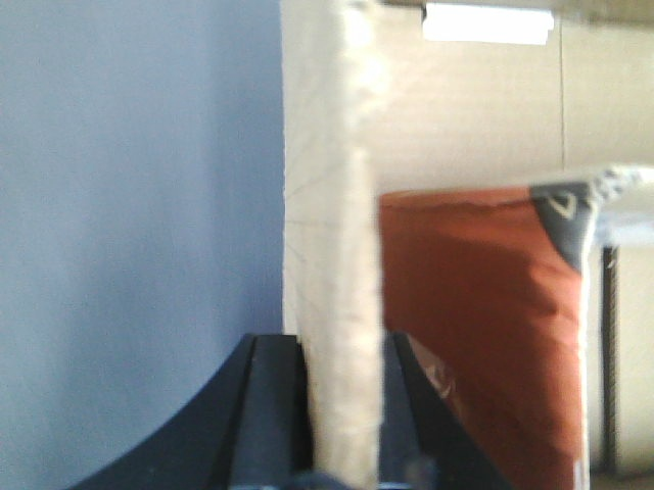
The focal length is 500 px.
* **farther-by the red-brown package at pixel <480, 337> vs the surface at <389, 443> (m):** 0.076
* **the surface at <358, 230> camera range (m):** 0.068
* **estimated depth of the surface at <187, 338> (m):** 0.409
* **the surface at <373, 134> distance from lens (m):** 0.260
* **the surface at <514, 156> distance from lens (m):** 0.278
